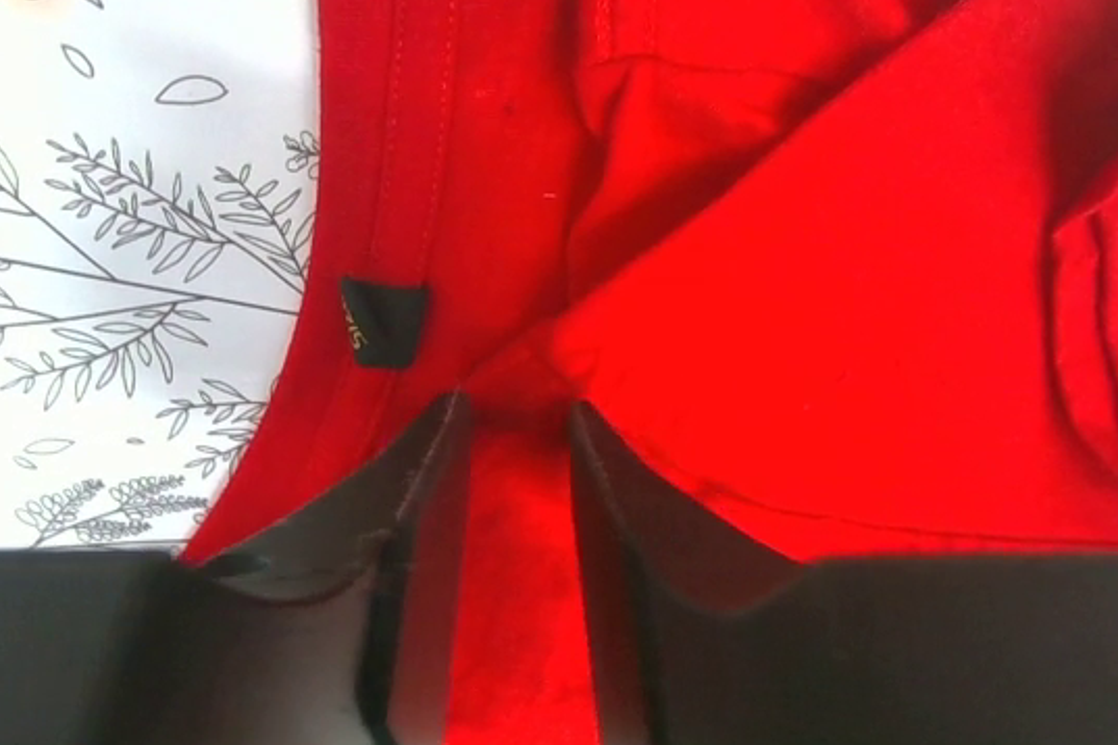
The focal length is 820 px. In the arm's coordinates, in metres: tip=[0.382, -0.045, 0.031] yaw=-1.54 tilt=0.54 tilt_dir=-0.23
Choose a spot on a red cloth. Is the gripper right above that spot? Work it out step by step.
Red cloth: pixel (771, 134)
Spot straight below the gripper: (508, 401)
Offset right in the image ~ 0.044 m
Offset up in the image ~ 0.051 m
Image right, in the arm's axes = (cos(yaw), sin(yaw)) = (cos(-1.54), sin(-1.54)) = (0.031, -1.000)
Image up, in the arm's axes = (-sin(yaw), cos(yaw)) = (1.000, 0.031)
Move = offset right * image right + offset up * image up = 0.044 * (0.031, -1.000) + 0.051 * (1.000, 0.031) = (0.052, -0.042) m
Target = tip + move = (0.382, -0.045) + (0.052, -0.042) = (0.434, -0.087) m
Length of the move = sqrt(0.052**2 + (-0.042)**2) = 0.067 m
Lined up (within 0.02 m)? 0.067 >= 0.02, so no
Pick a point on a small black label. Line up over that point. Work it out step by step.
Small black label: pixel (386, 315)
Spot straight below the gripper: (508, 401)
Offset right in the image ~ -0.021 m
Offset up in the image ~ 0.018 m
Image right, in the arm's axes = (cos(yaw), sin(yaw)) = (cos(-1.54), sin(-1.54)) = (0.031, -1.000)
Image up, in the arm's axes = (-sin(yaw), cos(yaw)) = (1.000, 0.031)
Move = offset right * image right + offset up * image up = -0.021 * (0.031, -1.000) + 0.018 * (1.000, 0.031) = (0.017, 0.022) m
Target = tip + move = (0.382, -0.045) + (0.017, 0.022) = (0.399, -0.023) m
Length of the move = sqrt(0.017**2 + 0.022**2) = 0.028 m
Lined up already (within 0.02 m)? 0.028 >= 0.02, so no
